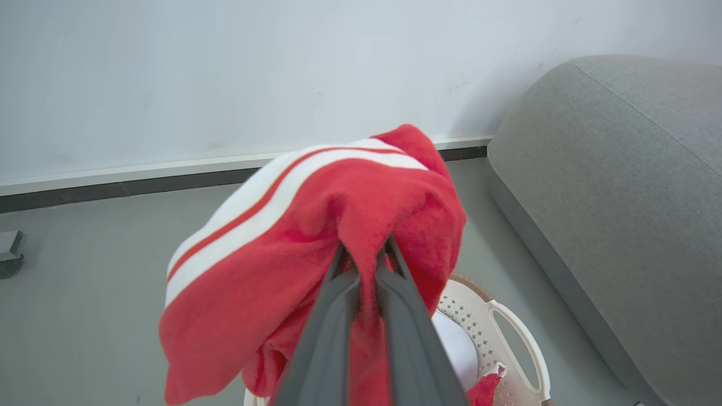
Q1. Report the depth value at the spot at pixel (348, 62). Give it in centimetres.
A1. The range from the camera to the spot at pixel (348, 62) is 46.6 cm.

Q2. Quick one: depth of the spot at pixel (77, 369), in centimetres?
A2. Looking through the camera, the spot at pixel (77, 369) is about 35.5 cm away.

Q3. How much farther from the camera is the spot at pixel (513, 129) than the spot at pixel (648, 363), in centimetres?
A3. The camera's distance to the spot at pixel (513, 129) is greater than its distance to the spot at pixel (648, 363) by 16.4 cm.

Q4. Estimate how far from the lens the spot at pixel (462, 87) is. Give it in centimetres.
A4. Measured from the camera, the spot at pixel (462, 87) is 57.6 cm away.

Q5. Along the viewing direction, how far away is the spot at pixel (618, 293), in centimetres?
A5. The depth of the spot at pixel (618, 293) is 38.0 cm.

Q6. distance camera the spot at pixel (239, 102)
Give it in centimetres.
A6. The z-distance from the camera to the spot at pixel (239, 102) is 46.5 cm.

